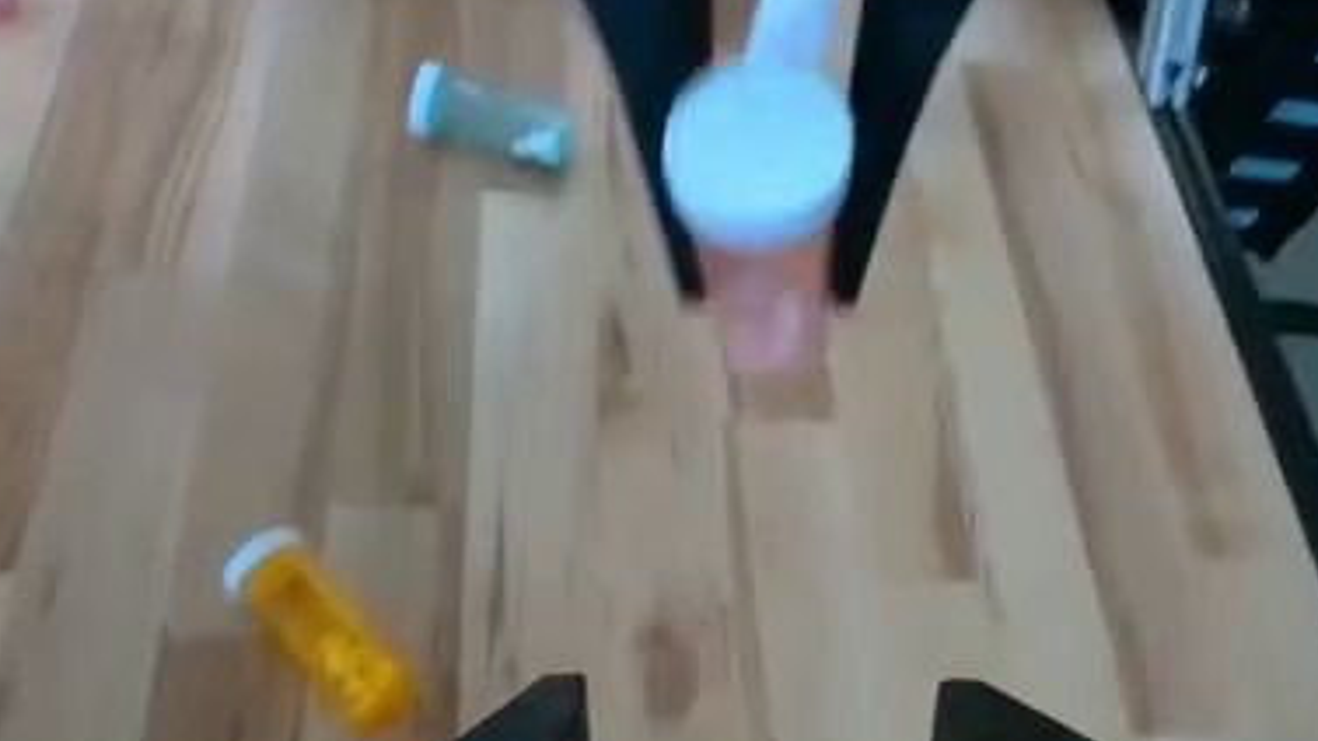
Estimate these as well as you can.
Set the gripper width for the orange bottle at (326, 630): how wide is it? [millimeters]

28 millimeters.

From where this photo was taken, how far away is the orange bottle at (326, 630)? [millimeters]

327 millimeters.

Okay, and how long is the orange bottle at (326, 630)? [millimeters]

69 millimeters.

